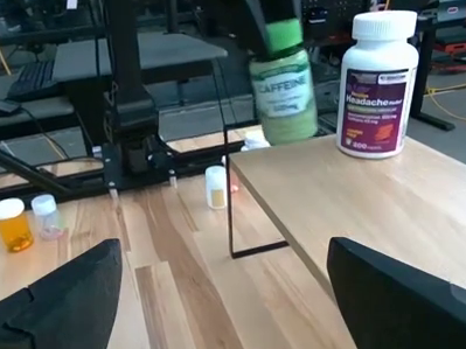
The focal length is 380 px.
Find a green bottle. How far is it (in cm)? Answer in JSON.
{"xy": [282, 70], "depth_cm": 33.8}
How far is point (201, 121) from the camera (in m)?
3.27
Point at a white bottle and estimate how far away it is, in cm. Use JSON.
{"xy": [380, 61], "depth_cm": 34.0}
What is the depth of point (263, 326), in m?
0.40
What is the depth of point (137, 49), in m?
0.57
